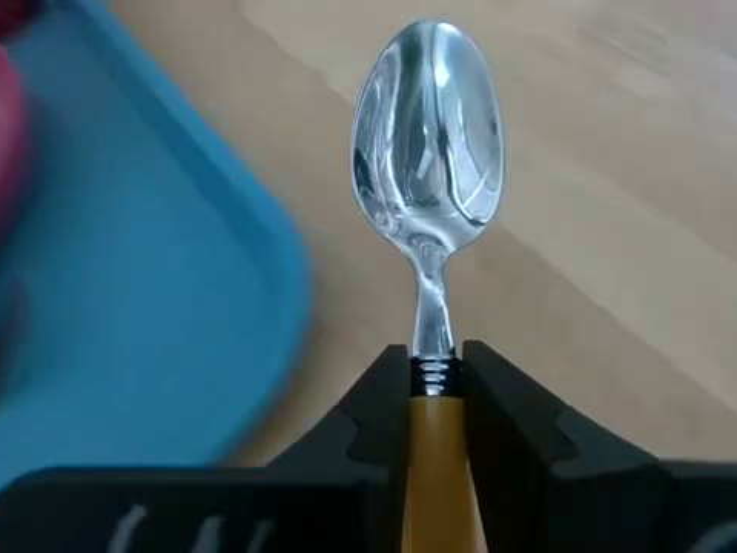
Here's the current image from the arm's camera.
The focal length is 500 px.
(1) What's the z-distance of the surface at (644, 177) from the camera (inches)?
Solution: 7.4 in.
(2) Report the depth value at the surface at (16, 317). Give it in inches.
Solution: 8.0 in.
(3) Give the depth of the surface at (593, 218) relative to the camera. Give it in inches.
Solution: 7.2 in.
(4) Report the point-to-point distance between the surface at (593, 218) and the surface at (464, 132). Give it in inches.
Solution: 3.5 in.
